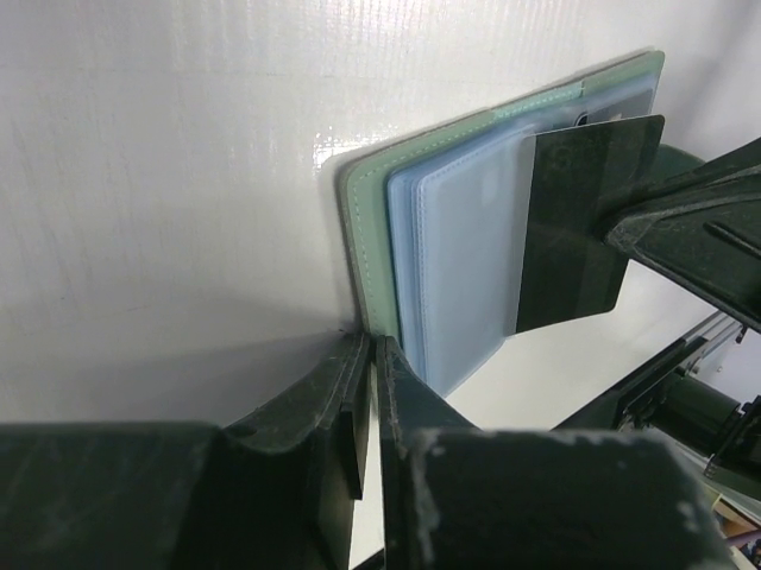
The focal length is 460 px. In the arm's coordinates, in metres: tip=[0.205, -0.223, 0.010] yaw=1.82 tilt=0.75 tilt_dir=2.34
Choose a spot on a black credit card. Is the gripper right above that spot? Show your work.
Black credit card: at (583, 226)
Spot straight below the gripper: (361, 331)
Offset right in the image: about 0.087 m
Offset up in the image: about 0.022 m
Image right, in the arm's axes = (cos(yaw), sin(yaw)) = (cos(1.82), sin(1.82)) = (-0.247, 0.969)
Image up, in the arm's axes = (-sin(yaw), cos(yaw)) = (-0.969, -0.247)
Move = offset right * image right + offset up * image up = 0.087 * (-0.247, 0.969) + 0.022 * (-0.969, -0.247) = (-0.043, 0.079) m
Target = tip + move = (0.205, -0.223) + (-0.043, 0.079) = (0.162, -0.144) m
Distance to move = sqrt((-0.043)^2 + 0.079^2) = 0.090 m
Lined up (within 0.02 m)? 0.090 >= 0.02, so no
